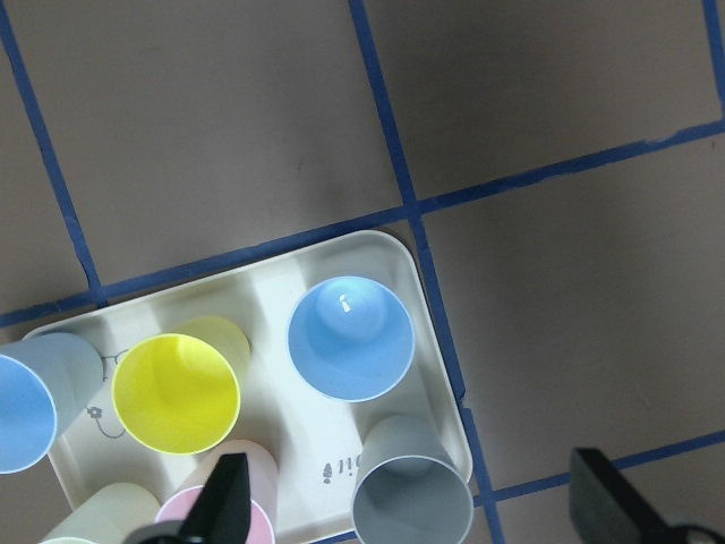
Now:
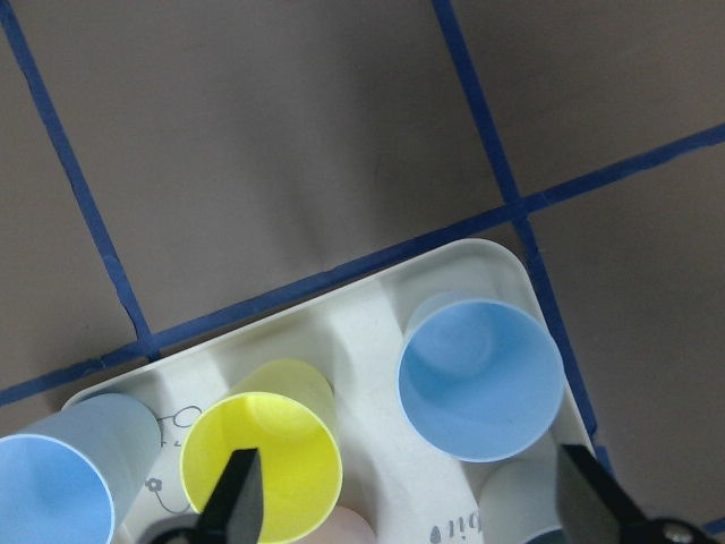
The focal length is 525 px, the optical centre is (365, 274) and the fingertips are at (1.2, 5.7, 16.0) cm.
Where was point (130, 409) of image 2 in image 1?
[79, 346]
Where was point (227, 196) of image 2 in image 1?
[173, 177]
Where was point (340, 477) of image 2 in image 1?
[238, 408]
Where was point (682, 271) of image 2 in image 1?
[540, 272]
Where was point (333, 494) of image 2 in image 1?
[231, 421]
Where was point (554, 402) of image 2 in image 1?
[406, 363]
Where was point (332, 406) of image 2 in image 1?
[245, 357]
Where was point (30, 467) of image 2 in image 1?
out of view
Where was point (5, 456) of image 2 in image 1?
out of view
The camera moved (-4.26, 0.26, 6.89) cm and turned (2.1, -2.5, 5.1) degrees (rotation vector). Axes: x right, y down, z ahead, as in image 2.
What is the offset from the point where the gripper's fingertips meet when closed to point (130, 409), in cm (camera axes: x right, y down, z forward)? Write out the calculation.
In image 1: (79, 346)
Lens distortion: small
With the camera's turn undone = (79, 346) rotated by (-2.1, 2.5, -5.1) degrees = (114, 388)
Parallax in y = 388 − 409 = -21 px
Pixels from centre = 388 − 274 = 114 px
Depth = (focal length × move down − pixels from centre × move ahead) / parallax = (525 × 0.26 − 114 × 6.89) / (-21) = (136.5 − 785.46) / (-21) = -648.96 / (-21) = 30.9 cm
Right of the camera = (x − centre x) × depth / focal length = (130 − 365) × 30.9 / 525 = -13.8 cm
Down from the camera = (y − centre y) × depth / focal length = (409 − 274) × 30.9 / 525 = 7.9 cm
Offset = (right, down, depth) − fingertips = (-13.8, 7.9, 30.9) − (1.2, 5.7, 16.0) = (-15.0, 2.2, 14.9) cm
If I closed now, would that point be between the fingertips? no
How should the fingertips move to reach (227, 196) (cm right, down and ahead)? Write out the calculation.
In image 1: (173, 177)
Lens distortion: small
With the camera's turn undone = (173, 177) rotated by (-2.1, 2.5, -5.1) degrees = (193, 214)
Parallax in x = 193 − 227 = -34 px
Pixels from centre = 193 − 365 = -172 px
Depth = (focal length × move right − pixels from centre × move ahead) / parallax = (525 × (-4.26) − (-172) × 6.89) / (-34) = (-2236.5 − (-1185.08)) / (-34) = -1051.42 / (-34) = 30.9 cm
Right of the camera = (x − centre x) × depth / focal length = (227 − 365) × 30.9 / 525 = -8.1 cm
Down from the camera = (y − centre y) × depth / focal length = (196 − 274) × 30.9 / 525 = -4.6 cm
Offset = (right, down, depth) − fingertips = (-8.1, -4.6, 30.9) − (1.2, 5.7, 16.0) = (-9.3, -10.3, 14.9) cm
If I closed now, would that point be between the fingertips? no
